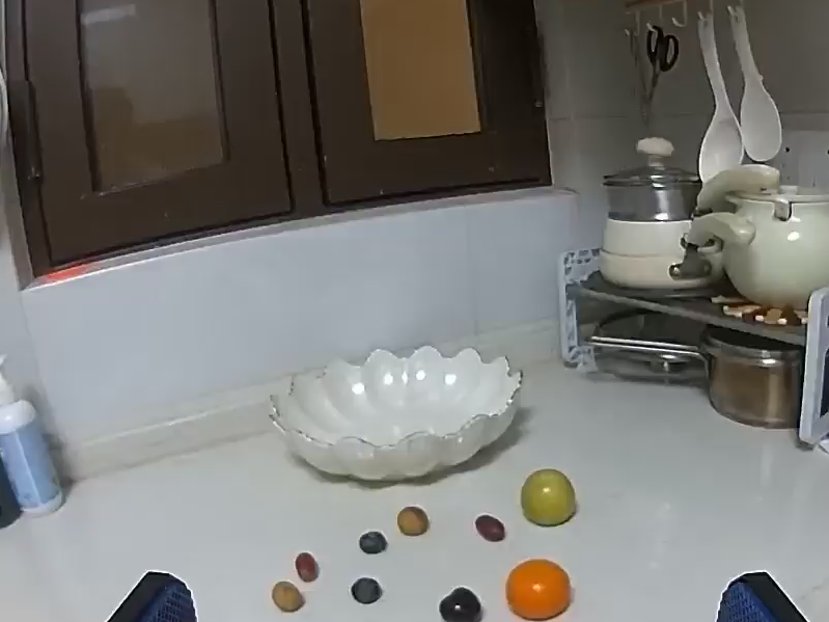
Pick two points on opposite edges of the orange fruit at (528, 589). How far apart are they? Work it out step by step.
True size ≈ 4.6 cm
Edge pixels: (505, 589), (571, 589)
Apparent size = 571 - 505 = 66 px
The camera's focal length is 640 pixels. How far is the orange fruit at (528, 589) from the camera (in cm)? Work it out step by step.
Depth = focal length * true size / apparent size = 640 * 4.6 / 66 = 44.6 cm
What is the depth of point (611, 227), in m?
0.796
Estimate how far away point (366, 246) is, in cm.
81.0
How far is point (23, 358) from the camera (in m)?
0.658
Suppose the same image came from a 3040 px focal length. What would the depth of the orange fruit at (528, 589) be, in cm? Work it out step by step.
Depth = focal length * true size / apparent size = 3040 * 4.6 / 66 = 211.9 cm
